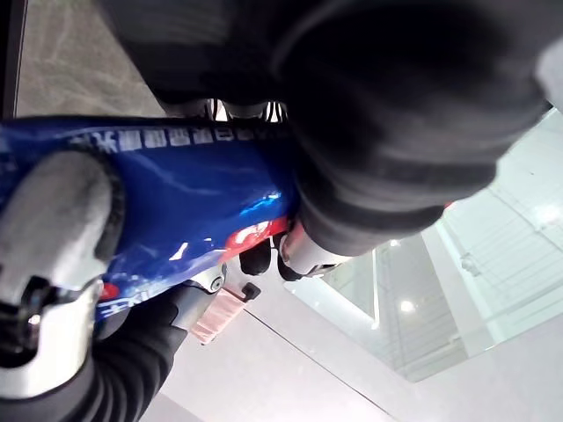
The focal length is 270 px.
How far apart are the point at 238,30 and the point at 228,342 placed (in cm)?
105.2

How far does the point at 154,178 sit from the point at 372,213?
0.220 feet

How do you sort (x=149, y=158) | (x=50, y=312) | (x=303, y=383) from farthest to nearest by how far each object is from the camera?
(x=303, y=383), (x=149, y=158), (x=50, y=312)

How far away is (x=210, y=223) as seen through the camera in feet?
0.288

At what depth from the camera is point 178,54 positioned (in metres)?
0.070

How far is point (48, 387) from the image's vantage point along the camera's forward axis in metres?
0.067

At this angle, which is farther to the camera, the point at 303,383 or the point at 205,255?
the point at 303,383

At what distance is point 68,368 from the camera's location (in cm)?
7.0

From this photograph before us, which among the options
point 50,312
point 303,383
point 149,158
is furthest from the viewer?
point 303,383

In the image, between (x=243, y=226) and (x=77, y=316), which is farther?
(x=243, y=226)

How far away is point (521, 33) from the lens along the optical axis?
4.2 centimetres

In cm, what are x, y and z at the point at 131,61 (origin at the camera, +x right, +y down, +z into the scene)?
(-4.4, -4.5, 7.4)

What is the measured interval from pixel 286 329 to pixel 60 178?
961mm

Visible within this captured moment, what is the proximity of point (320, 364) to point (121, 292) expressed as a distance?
98.8 cm

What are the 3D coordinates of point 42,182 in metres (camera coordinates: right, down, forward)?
(-0.060, -0.009, 0.065)

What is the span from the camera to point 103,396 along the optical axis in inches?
4.74

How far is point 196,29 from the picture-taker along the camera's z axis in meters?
0.062

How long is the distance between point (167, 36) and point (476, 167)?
0.270 feet

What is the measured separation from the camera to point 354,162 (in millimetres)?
65

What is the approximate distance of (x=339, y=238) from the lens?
0.085 metres

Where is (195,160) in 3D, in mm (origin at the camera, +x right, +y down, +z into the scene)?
(-31, -20, 89)

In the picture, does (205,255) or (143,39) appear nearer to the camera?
(143,39)

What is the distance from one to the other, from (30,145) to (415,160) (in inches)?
3.72
